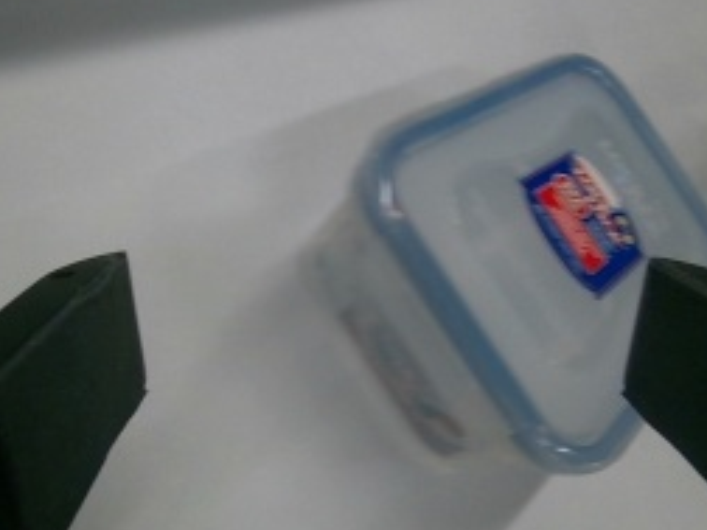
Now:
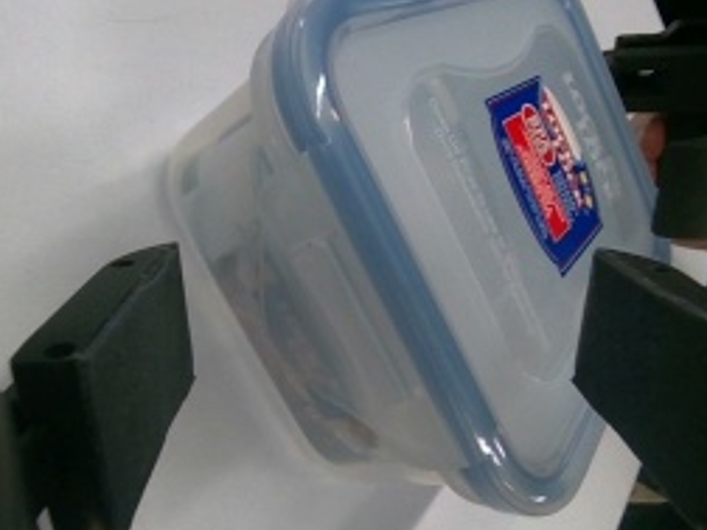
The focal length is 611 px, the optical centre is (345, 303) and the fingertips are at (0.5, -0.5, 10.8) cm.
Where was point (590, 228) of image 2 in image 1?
[629, 259]
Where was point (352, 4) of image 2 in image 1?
[407, 138]
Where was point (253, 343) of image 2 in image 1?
[372, 368]
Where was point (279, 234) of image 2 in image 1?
[373, 290]
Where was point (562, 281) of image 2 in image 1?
[598, 303]
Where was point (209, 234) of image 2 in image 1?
[336, 295]
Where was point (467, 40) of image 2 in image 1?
[503, 138]
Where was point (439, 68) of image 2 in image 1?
[479, 164]
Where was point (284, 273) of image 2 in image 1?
[382, 316]
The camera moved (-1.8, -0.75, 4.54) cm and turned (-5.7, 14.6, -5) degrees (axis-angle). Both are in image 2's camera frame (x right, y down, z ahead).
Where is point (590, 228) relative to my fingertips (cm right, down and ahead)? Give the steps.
In image 1: (629, 259)
Lens distortion: small
Without the rotation = (629, 259) rotated by (5.7, -14.6, 5) degrees = (463, 220)
Disparity in x = 463 − 590 = -127 px
Pixels from centre = 463 − 345 = 118 px
Depth = (focal length × move right − pixels from centre × move ahead) / disparity = (611 × (-1.8) − 118 × 4.54) / (-127) = (-1099.8 − 535.72) / (-127) = -1635.52 / (-127) = 12.9 cm
Right of the camera = (x − centre x) × depth / focal length = (590 − 345) × 12.9 / 611 = 5.2 cm
Down from the camera = (y − centre y) × depth / focal length = (228 − 303) × 12.9 / 611 = -1.6 cm
Offset = (right, down, depth) − fingertips = (5.2, -1.6, 12.9) − (0.5, -0.5, 10.8) = (4.7, -1.1, 2.1) cm
Is that point where the fingertips would close? no
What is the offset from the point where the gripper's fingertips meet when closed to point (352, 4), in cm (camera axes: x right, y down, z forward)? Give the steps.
In image 1: (407, 138)
Lens distortion: small
Without the rotation = (407, 138) rotated by (5.7, -14.6, 5) degrees = (267, 69)
Disparity in x = 267 − 352 = -85 px
Pixels from centre = 267 − 345 = -78 px
Depth = (focal length × move right − pixels from centre × move ahead) / disparity = (611 × (-1.8) − (-78) × 4.54) / (-85) = (-1099.8 − (-354.12)) / (-85) = -745.68 / (-85) = 8.8 cm
Right of the camera = (x − centre x) × depth / focal length = (352 − 345) × 8.8 / 611 = 0.1 cm
Down from the camera = (y − centre y) × depth / focal length = (4 − 303) × 8.8 / 611 = -4.3 cm
Offset = (right, down, depth) − fingertips = (0.1, -4.3, 8.8) − (0.5, -0.5, 10.8) = (-0.4, -3.8, -2.0) cm
Is that point where the fingertips would close? no
